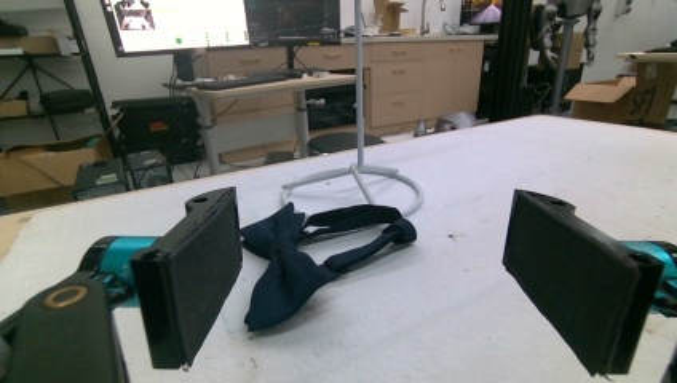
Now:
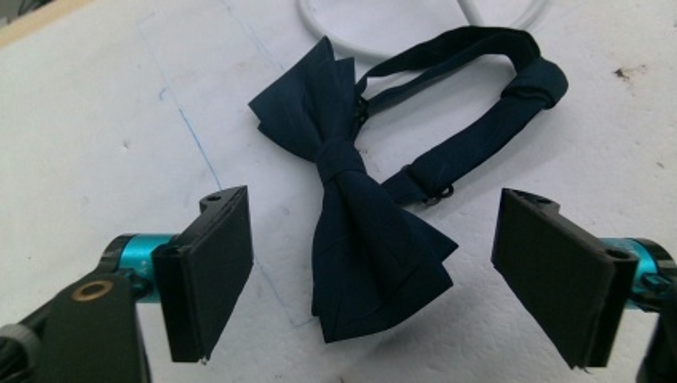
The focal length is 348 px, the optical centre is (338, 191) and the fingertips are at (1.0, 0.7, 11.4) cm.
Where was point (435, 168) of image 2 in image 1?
[338, 258]
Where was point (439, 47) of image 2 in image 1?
[350, 212]
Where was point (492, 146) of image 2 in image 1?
[371, 250]
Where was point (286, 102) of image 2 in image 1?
[261, 227]
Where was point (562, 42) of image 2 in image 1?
[423, 223]
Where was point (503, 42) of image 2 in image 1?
[384, 212]
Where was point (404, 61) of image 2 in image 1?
[330, 215]
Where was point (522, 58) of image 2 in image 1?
[394, 220]
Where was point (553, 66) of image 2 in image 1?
[407, 221]
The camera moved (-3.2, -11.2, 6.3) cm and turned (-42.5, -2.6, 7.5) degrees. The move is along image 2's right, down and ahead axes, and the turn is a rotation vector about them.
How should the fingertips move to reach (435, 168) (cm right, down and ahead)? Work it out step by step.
In image 1: (338, 258)
Lens distortion: small
With the camera's turn undone = (338, 258) rotated by (42.5, 2.6, -7.5) degrees = (346, -24)
Disparity in y = -24 - 168 = -192 px
Pixels from centre = -24 - 191 = -215 px
Depth = (focal length · move down - pixels from centre · move ahead) / disparity = (348 · (-11.2) - (-215) · 6.3) / (-192) = (-3897.6 - (-1354.5)) / (-192) = -2543.1 / (-192) = 13.2 cm
Right of the camera = (x - centre x) · depth / focal length = (435 - 338) · 13.2 / 348 = 3.7 cm
Down from the camera = (y - centre y) · depth / focal length = (168 - 191) · 13.2 / 348 = -0.9 cm
Offset = (right, down, depth) - fingertips = (3.7, -0.9, 13.2) - (1.0, 0.7, 11.4) = (2.7, -1.6, 1.8) cm
Between the fingers? no
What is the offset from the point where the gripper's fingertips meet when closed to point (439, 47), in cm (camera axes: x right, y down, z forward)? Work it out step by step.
In image 1: (350, 212)
Lens distortion: small
With the camera's turn undone = (350, 212) rotated by (42.5, 2.6, -7.5) degrees = (355, -95)
Disparity in y = -95 - 47 = -142 px
Pixels from centre = -95 - 191 = -286 px
Depth = (focal length · move down - pixels from centre · move ahead) / disparity = (348 · (-11.2) - (-286) · 6.3) / (-142) = (-3897.6 - (-1801.8)) / (-142) = -2095.8 / (-142) = 14.8 cm
Right of the camera = (x - centre x) · depth / focal length = (439 - 338) · 14.8 / 348 = 4.3 cm
Down from the camera = (y - centre y) · depth / focal length = (47 - 191) · 14.8 / 348 = -6.1 cm
Offset = (right, down, depth) - fingertips = (4.3, -6.1, 14.8) - (1.0, 0.7, 11.4) = (3.3, -6.8, 3.4) cm
Between the fingers? no
